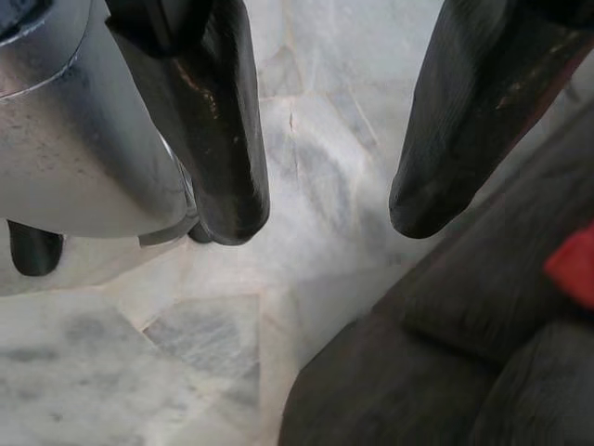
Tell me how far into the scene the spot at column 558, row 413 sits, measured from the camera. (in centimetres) 14.6 centimetres.
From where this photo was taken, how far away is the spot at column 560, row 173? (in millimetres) 340 millimetres.
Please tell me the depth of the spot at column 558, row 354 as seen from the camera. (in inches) 6.9 inches.
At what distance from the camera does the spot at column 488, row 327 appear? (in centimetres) 25.4 centimetres.
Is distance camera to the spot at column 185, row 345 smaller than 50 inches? Yes.
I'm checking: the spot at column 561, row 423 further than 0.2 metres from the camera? No.
